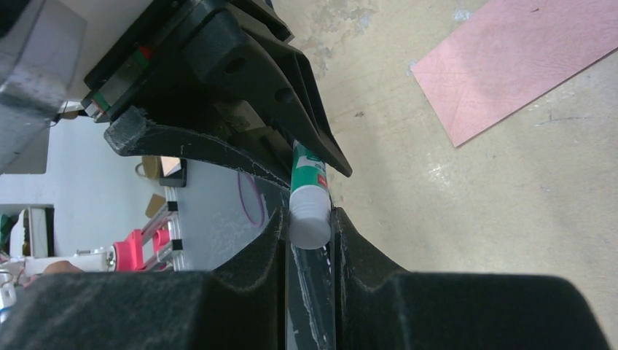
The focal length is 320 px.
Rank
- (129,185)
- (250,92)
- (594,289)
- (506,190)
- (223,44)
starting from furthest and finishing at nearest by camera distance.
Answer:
(129,185), (506,190), (594,289), (250,92), (223,44)

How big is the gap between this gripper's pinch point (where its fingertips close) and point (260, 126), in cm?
7.6

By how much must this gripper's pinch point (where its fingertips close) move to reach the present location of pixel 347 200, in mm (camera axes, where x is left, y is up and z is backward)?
(-46, -3, -284)

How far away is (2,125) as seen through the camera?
0.204ft

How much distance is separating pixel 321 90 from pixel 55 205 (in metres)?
2.816

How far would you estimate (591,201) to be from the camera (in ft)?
0.806

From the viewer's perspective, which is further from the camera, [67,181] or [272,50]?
[67,181]

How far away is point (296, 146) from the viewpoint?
192mm

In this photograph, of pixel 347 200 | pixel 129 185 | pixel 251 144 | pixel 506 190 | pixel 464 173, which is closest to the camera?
pixel 251 144

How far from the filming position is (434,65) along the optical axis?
0.345m

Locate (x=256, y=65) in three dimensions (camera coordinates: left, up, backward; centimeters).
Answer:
(2.1, 4.1, -11.4)

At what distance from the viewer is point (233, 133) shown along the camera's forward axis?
0.516ft

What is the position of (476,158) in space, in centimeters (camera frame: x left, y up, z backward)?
(-15.9, 2.0, -31.1)

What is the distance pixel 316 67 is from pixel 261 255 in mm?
447

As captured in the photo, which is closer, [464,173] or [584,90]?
[584,90]

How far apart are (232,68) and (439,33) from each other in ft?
1.021

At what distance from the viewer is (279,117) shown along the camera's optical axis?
146 mm

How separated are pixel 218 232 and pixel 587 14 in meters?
0.659

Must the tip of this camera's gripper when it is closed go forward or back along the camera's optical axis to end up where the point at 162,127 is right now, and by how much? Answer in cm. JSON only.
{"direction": "back", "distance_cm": 2.9}

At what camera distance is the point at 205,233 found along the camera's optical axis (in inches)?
29.07

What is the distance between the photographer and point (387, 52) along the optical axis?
1.293ft

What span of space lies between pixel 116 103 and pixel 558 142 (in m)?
0.314

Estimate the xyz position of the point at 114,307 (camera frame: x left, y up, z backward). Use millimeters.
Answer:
(20, -13, -32)

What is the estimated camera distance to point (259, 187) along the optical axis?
22.72 inches

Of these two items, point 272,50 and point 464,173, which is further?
point 464,173

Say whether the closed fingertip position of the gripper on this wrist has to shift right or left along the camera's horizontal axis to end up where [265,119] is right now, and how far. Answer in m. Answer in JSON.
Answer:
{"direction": "left", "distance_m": 0.029}

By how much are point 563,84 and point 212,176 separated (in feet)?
2.108
